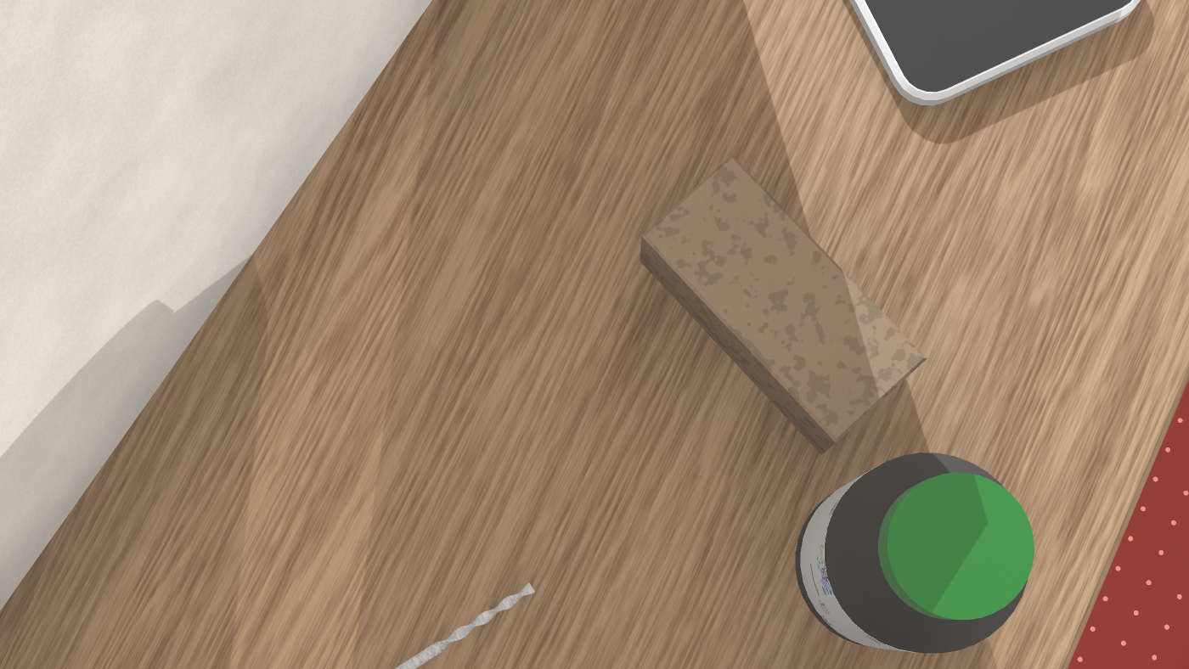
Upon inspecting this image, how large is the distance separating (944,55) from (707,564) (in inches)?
6.14

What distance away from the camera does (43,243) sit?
0.357 meters

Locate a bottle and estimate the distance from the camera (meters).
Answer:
[915, 555], 0.354 meters

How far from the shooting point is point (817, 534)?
42.0 centimetres

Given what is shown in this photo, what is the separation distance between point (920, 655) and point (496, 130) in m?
0.186

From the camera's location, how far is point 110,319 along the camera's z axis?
41.7 cm

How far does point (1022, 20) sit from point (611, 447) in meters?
0.166

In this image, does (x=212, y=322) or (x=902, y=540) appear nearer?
(x=902, y=540)

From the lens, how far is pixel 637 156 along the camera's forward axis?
487 mm

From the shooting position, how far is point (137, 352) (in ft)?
1.466

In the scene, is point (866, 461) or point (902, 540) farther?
point (866, 461)

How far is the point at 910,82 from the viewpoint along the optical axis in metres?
0.481

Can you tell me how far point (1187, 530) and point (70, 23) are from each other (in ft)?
3.367

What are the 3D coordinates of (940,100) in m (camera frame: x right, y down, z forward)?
(0.097, -0.065, 0.483)

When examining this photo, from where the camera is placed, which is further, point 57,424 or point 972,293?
point 972,293

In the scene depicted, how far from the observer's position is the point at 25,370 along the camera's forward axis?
0.388 metres

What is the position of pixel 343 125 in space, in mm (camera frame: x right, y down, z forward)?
(-71, -59, 490)

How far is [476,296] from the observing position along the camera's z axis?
48.2 cm
